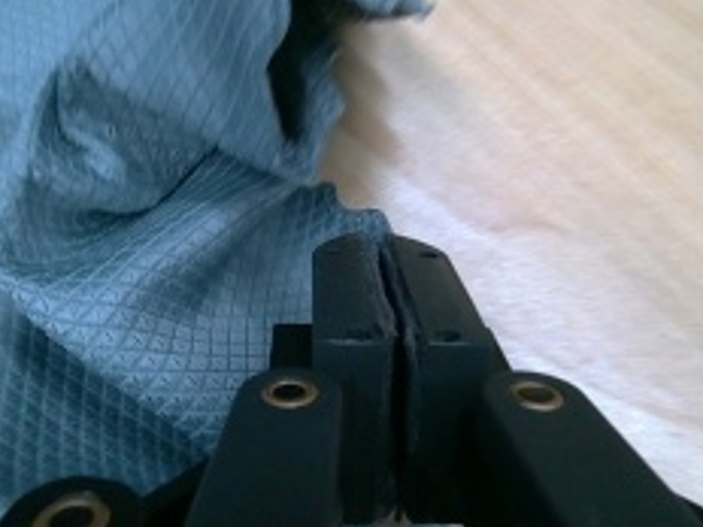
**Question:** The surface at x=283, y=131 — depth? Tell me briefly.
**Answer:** About 12.0 centimetres.

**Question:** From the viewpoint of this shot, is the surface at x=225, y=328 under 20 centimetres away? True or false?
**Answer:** true

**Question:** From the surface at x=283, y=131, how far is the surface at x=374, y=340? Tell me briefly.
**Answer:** I get 5.5 centimetres.

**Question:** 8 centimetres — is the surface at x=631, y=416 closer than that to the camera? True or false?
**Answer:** false

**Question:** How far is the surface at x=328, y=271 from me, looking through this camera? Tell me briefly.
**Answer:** That's 9.4 centimetres.

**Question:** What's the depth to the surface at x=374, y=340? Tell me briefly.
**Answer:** I'd say 7.9 centimetres.

